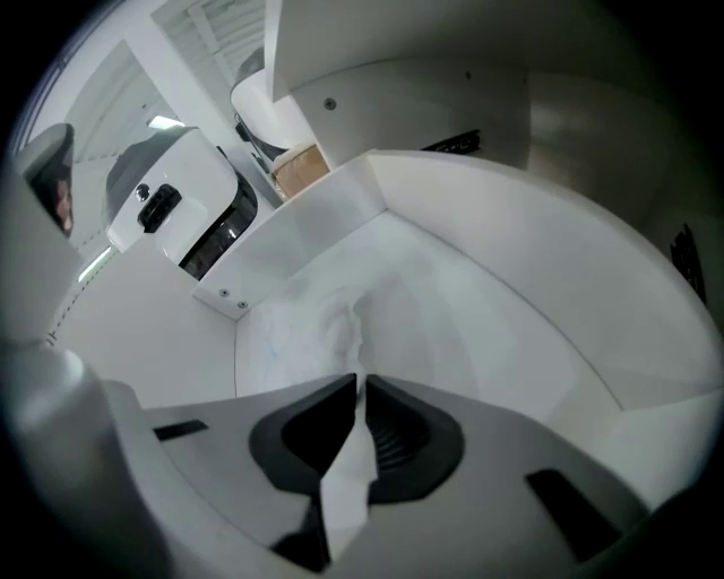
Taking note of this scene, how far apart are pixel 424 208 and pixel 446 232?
0.032 m

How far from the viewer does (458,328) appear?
4.63 inches

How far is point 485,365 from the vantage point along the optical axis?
0.097m

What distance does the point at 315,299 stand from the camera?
18.8 centimetres

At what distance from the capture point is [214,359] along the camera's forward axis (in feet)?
0.533

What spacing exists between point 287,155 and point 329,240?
206 millimetres

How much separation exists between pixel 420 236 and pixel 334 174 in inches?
4.84

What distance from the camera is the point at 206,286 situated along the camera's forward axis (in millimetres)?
178

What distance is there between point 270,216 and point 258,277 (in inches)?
3.27

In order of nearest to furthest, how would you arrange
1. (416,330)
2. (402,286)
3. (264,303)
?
(416,330) → (402,286) → (264,303)

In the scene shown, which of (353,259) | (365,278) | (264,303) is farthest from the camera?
(264,303)

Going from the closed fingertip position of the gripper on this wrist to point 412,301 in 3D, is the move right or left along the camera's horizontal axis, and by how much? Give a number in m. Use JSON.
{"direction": "right", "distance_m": 0.049}

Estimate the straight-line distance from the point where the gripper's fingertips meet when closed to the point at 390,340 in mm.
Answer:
41

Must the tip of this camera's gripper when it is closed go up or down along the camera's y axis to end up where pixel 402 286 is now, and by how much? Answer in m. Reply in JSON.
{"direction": "up", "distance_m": 0.057}

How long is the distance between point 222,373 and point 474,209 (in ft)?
1.009

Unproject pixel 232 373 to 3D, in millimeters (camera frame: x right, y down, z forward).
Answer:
(-171, 108, 175)

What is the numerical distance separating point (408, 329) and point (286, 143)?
61.0 centimetres

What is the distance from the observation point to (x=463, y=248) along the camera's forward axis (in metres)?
0.142

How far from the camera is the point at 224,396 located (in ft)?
0.485

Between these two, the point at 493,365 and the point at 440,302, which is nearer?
the point at 493,365

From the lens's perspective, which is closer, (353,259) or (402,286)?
(402,286)

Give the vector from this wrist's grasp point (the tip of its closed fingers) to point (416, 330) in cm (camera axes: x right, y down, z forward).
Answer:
(4.9, -2.1, 2.3)

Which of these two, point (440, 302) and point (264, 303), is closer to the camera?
point (440, 302)

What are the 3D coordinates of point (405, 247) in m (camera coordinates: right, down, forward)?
(0.045, -0.047, 0.179)

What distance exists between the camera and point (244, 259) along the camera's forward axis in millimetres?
185

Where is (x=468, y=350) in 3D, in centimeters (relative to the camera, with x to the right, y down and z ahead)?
(7.5, 4.3, 10.7)

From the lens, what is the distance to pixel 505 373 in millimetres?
88
